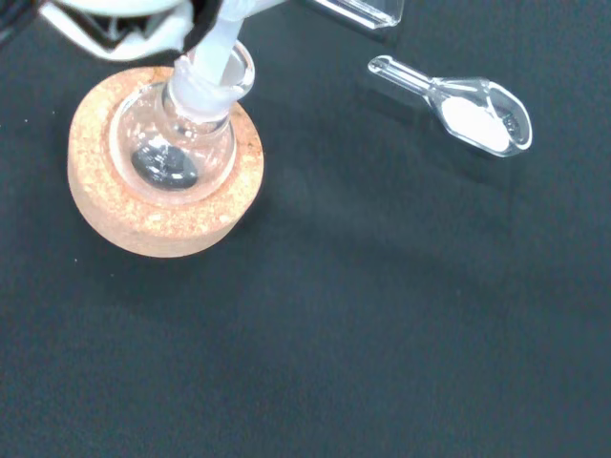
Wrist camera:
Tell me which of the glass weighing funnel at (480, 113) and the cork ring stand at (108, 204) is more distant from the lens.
The glass weighing funnel
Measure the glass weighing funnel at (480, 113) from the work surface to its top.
2.3 centimeters
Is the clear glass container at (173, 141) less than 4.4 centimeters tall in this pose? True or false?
False
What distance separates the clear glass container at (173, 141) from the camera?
22.2 centimeters
